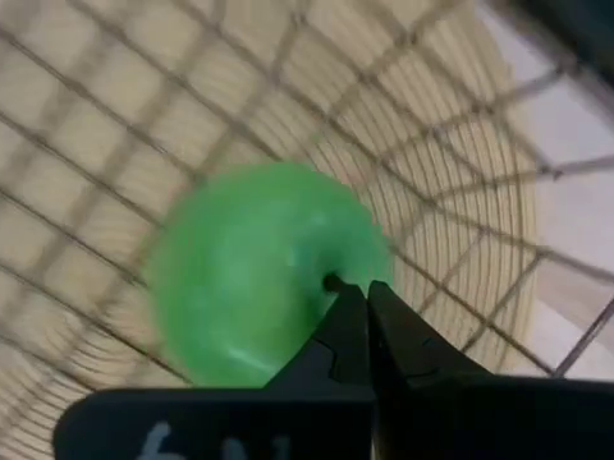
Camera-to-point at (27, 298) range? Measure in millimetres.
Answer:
170 millimeters
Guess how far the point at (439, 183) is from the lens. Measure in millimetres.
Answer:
185 millimeters
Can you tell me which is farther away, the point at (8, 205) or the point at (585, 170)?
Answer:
the point at (585, 170)
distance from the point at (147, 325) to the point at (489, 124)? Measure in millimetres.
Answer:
174 millimeters
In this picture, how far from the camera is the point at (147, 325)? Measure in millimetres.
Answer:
178 millimeters
